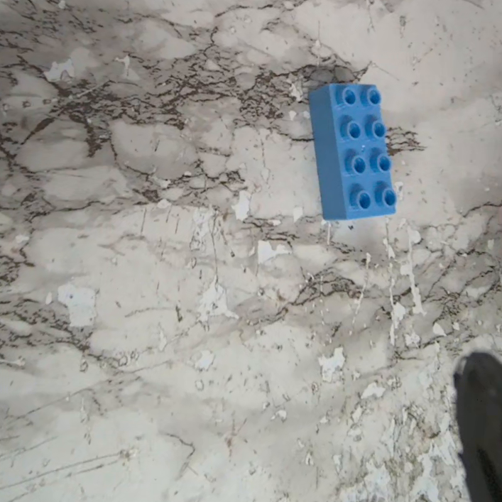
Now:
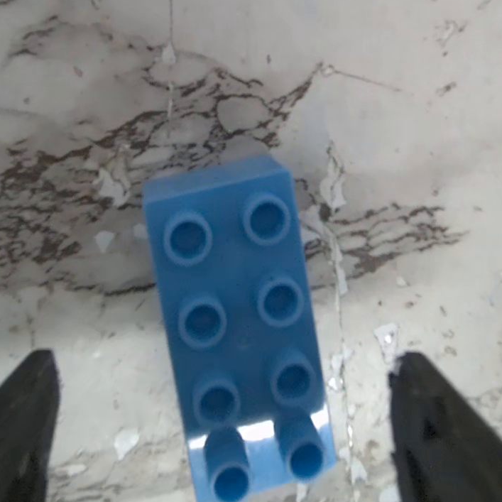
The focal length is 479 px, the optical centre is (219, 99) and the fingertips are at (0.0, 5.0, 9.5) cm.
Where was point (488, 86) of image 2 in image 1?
[430, 86]
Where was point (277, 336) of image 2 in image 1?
[379, 143]
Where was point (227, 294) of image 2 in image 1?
[361, 121]
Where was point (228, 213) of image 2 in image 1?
[362, 91]
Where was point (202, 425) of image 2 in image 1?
[353, 174]
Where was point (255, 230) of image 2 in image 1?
[370, 99]
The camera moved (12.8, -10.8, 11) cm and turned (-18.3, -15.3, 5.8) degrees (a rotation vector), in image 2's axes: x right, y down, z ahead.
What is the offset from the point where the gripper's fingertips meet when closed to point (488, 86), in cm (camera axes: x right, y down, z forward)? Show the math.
Match in image 1: (430, 86)
Lens distortion: small
Without the rotation = (430, 86) rotated by (18.3, 15.3, -5.8) degrees = (623, -129)
Disparity in y = -129 - 86 = -215 px
Pixels from centre = -129 - 99 = -228 px
Depth = (focal length × move down - pixels from centre × move ahead) / disparity = (479 × (-10.8) - (-228) × 11) / (-215) = (-5173.2 - (-2508)) / (-215) = -2665.2 / (-215) = 12.4 cm
Right of the camera = (x - centre x) × depth / focal length = (488 - 219) × 12.4 / 479 = 7.0 cm
Down from the camera = (y - centre y) × depth / focal length = (86 - 99) × 12.4 / 479 = -0.3 cm
From the fingertips = (right, down, depth) - fingertips = (7.0, -0.3, 12.4) - (0.0, 5.0, 9.5) = (7.0, -5.3, 2.9) cm
If I closed now, would that point be between the fingertips? no
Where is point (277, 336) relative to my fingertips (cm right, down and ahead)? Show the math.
Match in image 1: (379, 143)
Lens distortion: small
Without the rotation = (379, 143) rotated by (18.3, 15.3, -5.8) degrees = (544, -45)
Disparity in y = -45 - 336 = -381 px
Pixels from centre = -45 - 99 = -144 px
Depth = (focal length × move down - pixels from centre × move ahead) / disparity = (479 × (-10.8) - (-144) × 11) / (-381) = (-5173.2 - (-1584)) / (-381) = -3589.2 / (-381) = 9.4 cm
Right of the camera ≈ 1.1 cm
Down from the camera ≈ 4.4 cm
From the fingertips = (right, down, depth) - fingertips = (1.1, 4.4, 9.4) - (0.0, 5.0, 9.5) = (1.1, -0.6, -0.1) cm
If I closed now, would that point be between the fingertips? yes
